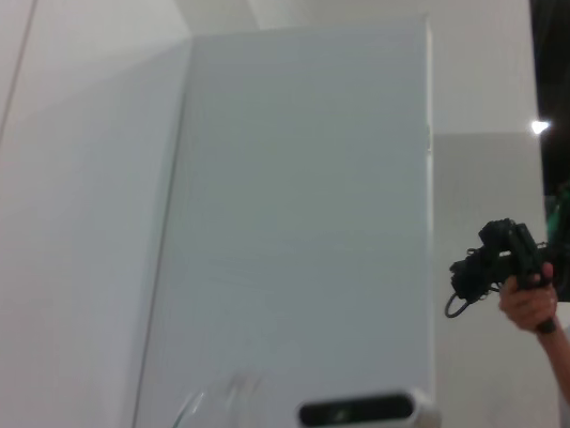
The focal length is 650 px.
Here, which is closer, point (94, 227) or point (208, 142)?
point (94, 227)

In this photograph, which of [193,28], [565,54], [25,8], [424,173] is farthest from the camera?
[565,54]

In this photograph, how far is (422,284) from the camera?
888mm

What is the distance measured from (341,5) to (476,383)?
1.494 metres

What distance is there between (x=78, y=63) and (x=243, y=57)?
0.384 m

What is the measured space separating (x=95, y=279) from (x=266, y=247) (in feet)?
0.851

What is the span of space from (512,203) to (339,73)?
4.117 feet

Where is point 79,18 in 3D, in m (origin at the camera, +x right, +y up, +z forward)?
(-0.240, 0.229, 0.763)

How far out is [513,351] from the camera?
1.926 meters

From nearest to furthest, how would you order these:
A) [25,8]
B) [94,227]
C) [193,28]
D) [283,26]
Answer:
[25,8]
[94,227]
[193,28]
[283,26]

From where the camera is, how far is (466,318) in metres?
1.990

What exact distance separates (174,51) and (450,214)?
1324 millimetres

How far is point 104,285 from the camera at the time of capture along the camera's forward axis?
2.614ft

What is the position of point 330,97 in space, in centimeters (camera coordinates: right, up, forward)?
(7.2, 18.3, 102.9)

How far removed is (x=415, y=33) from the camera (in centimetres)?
105.6

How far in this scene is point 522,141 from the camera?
219.0cm

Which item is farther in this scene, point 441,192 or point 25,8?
point 441,192

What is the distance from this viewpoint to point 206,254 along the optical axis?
951 millimetres

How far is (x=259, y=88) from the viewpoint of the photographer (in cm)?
105.9

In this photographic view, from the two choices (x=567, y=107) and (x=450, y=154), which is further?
(x=567, y=107)

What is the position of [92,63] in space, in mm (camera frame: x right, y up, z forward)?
(-233, 182, 788)

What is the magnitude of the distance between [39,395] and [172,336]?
0.868 feet

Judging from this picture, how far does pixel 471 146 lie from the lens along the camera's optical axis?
2.219 meters
